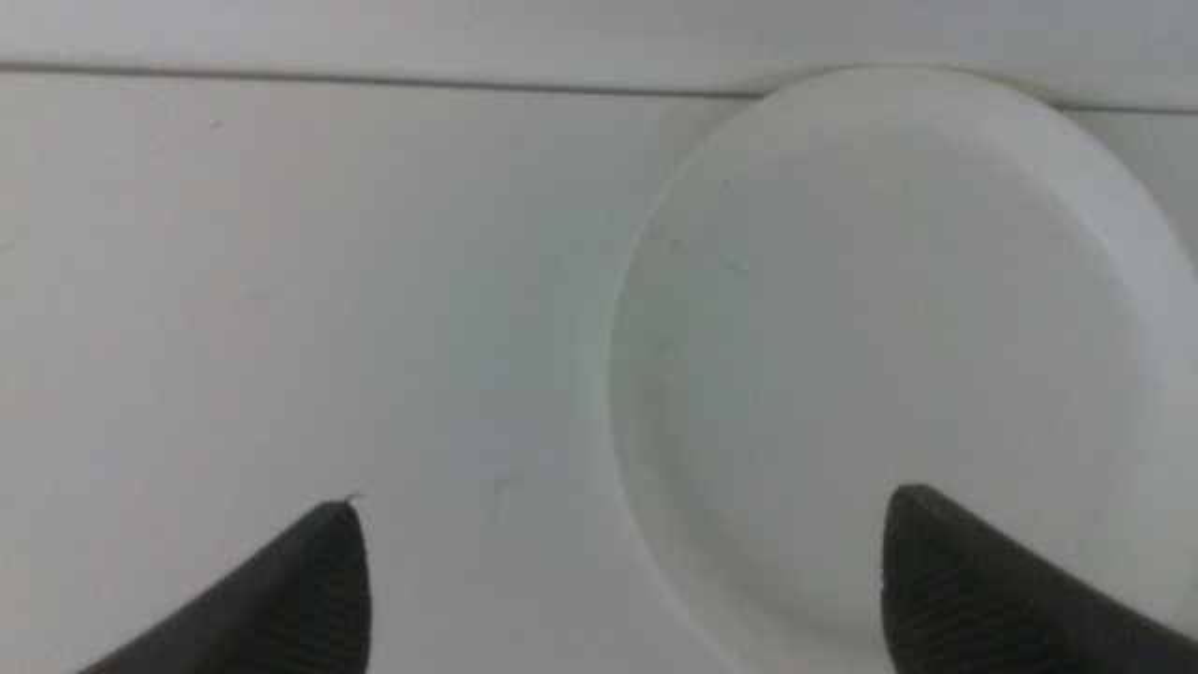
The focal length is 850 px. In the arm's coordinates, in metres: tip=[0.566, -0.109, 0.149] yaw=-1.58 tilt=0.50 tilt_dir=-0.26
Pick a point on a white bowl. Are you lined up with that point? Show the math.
White bowl: pixel (880, 321)
Where the gripper would land: (562, 482)
Offset right in the image ≈ 0.102 m
Offset up in the image ≈ 0.045 m
Image right, in the arm's axes = (cos(yaw), sin(yaw)) = (cos(-1.58), sin(-1.58)) = (-0.009, -1.000)
Image up, in the arm's axes = (-sin(yaw), cos(yaw)) = (1.000, -0.009)
Move = offset right × image right + offset up × image up = 0.102 × (-0.009, -1.000) + 0.045 × (1.000, -0.009) = (0.044, -0.102) m
New position = tip + move = (0.566, -0.109) + (0.044, -0.102) = (0.610, -0.211) m
Length of the move = √(0.044² + (-0.102)²) = 0.111 m
Lined up (within 0.02 m)? 0.111 ≥ 0.02, so no
